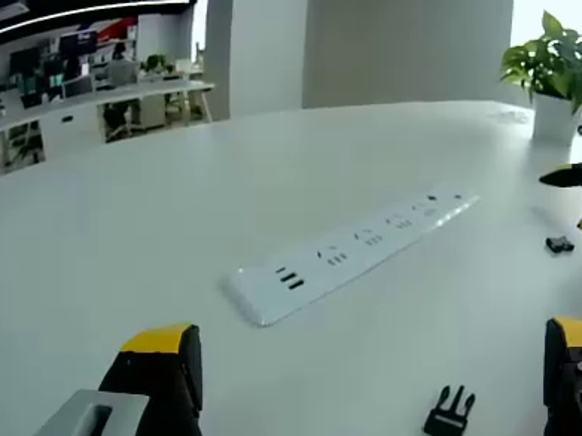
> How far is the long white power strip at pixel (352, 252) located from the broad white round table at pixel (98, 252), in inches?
9.2 inches
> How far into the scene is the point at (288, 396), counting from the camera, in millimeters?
145 millimeters
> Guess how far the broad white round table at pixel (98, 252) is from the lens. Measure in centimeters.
25.8 centimeters
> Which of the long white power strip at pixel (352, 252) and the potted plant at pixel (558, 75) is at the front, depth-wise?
The long white power strip
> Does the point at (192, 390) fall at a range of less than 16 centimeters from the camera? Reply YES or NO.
YES
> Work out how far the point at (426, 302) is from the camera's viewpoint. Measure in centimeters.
19.7 centimeters
